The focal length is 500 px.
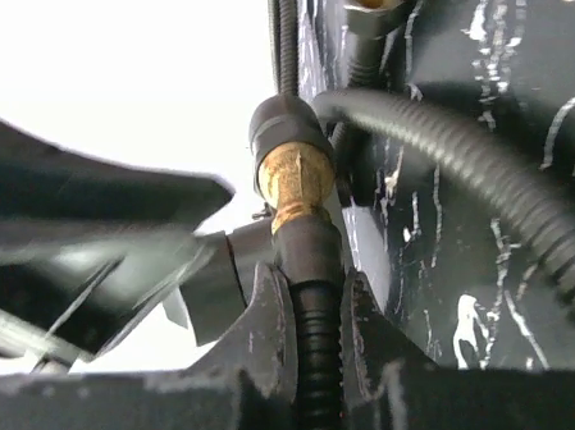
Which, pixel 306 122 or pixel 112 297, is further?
pixel 112 297

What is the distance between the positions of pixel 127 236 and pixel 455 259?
0.379ft

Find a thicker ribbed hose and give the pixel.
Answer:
[532, 218]

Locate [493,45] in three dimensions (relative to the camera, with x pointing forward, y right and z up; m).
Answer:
(0.118, 0.050, 0.042)

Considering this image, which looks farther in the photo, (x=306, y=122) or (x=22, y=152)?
(x=22, y=152)

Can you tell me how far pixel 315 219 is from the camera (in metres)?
0.15

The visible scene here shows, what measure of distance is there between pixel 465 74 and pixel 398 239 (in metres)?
0.10

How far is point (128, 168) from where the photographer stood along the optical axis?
215 mm

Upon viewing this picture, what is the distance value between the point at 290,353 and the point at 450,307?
0.299 ft

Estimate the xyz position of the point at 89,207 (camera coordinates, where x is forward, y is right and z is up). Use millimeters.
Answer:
(221, -84, 3)

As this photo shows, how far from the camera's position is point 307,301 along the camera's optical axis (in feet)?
0.42

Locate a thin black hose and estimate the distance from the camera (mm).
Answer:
(316, 383), 114 mm

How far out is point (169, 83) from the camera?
2.182 ft

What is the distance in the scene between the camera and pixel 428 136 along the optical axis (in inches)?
4.99

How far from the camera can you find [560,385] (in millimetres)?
32

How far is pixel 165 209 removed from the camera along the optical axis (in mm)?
217

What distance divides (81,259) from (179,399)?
170 mm

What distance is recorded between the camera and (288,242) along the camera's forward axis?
0.14 meters

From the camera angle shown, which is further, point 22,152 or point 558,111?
point 22,152
